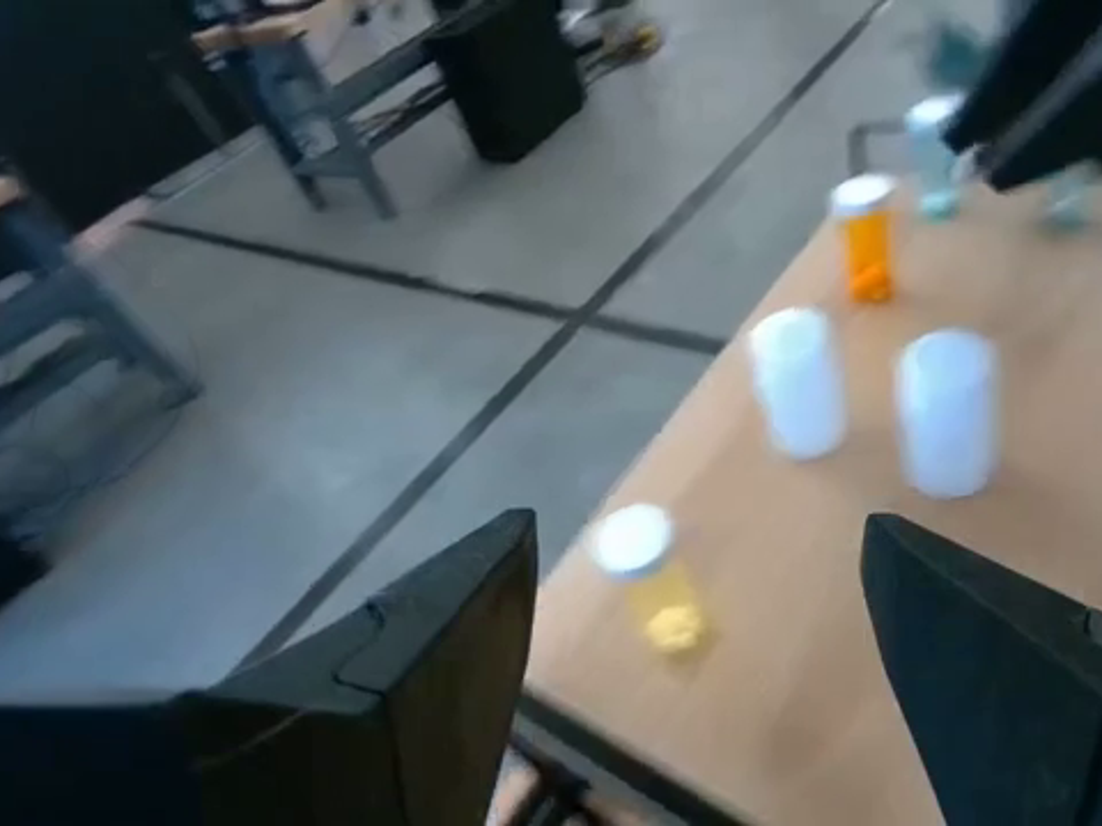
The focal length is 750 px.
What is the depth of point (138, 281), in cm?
365.2
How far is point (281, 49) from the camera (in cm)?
297.6
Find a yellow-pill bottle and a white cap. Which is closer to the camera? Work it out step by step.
Yellow-pill bottle: at (864, 193), depth ≈ 36.3 cm
White cap: at (630, 538), depth ≈ 24.9 cm
Comparison: 24.9 < 36.3
Closer to the camera: white cap
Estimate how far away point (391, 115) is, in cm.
349.9
